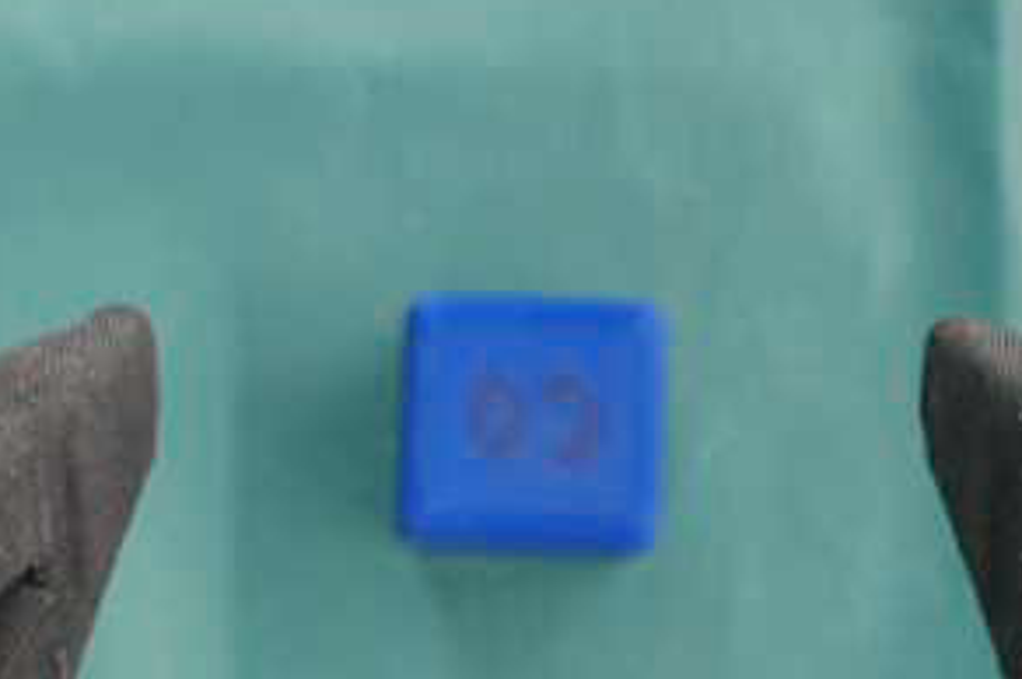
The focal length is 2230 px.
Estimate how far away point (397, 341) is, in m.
0.367
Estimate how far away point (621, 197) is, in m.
0.370
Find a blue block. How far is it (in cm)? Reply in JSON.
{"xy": [530, 397], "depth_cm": 32.5}
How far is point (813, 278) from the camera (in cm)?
36.9
